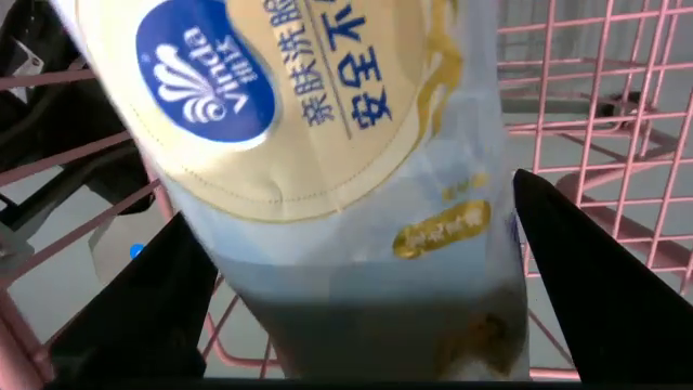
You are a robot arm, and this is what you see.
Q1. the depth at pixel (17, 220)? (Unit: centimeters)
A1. The estimated depth of pixel (17, 220) from the camera is 56 cm.

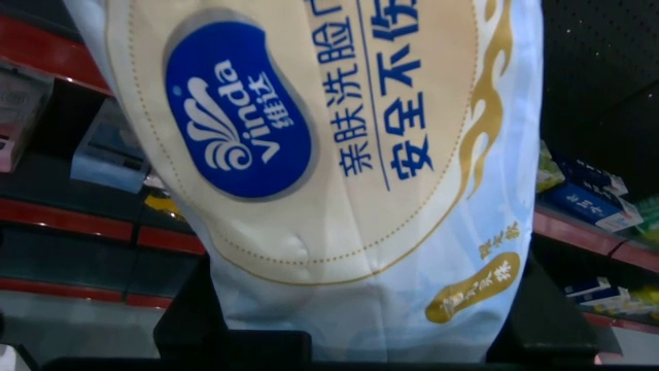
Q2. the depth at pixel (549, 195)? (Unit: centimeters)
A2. The estimated depth of pixel (549, 195) from the camera is 57 cm.

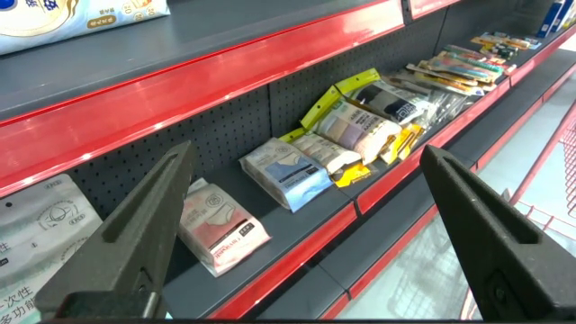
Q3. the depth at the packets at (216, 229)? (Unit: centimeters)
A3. The estimated depth of the packets at (216, 229) from the camera is 58 cm.

